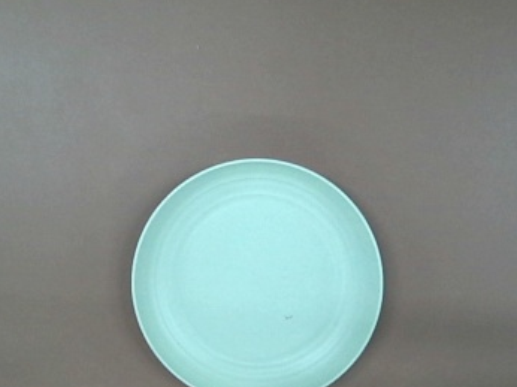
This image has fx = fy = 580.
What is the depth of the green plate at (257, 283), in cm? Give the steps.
True size ≈ 23.0 cm
Edge pixels: (130, 282), (383, 282)
Apparent size = 383 − 130 = 253 px
Distance = focal length × true size / apparent size = 580 × 23.0 / 253 = 52.7 cm
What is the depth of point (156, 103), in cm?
53.1
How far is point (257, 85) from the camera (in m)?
0.524
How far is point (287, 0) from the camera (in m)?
0.512
